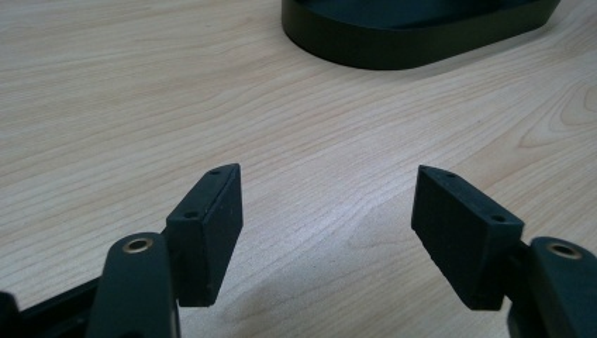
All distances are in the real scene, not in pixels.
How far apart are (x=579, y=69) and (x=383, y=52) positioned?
165 millimetres

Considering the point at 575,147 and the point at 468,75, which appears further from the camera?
the point at 468,75

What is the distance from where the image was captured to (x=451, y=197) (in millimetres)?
80

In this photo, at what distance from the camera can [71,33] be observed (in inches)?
9.71

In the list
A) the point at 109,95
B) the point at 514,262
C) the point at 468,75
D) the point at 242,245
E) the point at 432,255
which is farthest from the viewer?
the point at 468,75

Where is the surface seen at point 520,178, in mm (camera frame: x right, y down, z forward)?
(121, 5, 165)

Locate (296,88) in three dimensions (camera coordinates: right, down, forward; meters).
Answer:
(-0.002, -0.056, 0.210)

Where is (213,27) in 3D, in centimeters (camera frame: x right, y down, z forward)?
(-7.4, -12.2, 26.3)

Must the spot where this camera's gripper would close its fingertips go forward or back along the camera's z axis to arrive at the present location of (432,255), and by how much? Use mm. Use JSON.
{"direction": "back", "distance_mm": 23}

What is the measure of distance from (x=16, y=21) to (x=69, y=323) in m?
0.315

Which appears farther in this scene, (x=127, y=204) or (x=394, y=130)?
(x=394, y=130)

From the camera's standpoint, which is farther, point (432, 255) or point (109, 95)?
point (109, 95)

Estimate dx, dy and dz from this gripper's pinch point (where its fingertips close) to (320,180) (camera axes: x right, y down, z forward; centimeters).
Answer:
(0.2, -0.1, 4.5)

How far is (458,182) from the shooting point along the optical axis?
0.086m

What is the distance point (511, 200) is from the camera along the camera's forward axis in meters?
0.155

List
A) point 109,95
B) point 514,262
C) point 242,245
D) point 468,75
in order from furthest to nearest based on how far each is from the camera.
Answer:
point 468,75
point 109,95
point 242,245
point 514,262

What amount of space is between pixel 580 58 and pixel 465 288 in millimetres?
293

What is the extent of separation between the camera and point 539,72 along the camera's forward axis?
9.36 inches

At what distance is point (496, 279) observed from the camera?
6.9 centimetres

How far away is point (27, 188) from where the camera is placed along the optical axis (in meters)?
0.148

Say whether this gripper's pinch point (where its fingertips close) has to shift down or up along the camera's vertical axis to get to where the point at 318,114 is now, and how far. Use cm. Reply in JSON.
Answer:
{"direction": "up", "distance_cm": 4.2}

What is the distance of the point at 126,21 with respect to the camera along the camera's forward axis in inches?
10.32

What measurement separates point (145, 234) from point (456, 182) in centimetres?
8.2

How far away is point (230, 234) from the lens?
0.088m

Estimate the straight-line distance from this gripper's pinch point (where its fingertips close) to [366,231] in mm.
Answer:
41

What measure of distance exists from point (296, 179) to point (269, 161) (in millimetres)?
19

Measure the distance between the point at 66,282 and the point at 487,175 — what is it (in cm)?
20.5
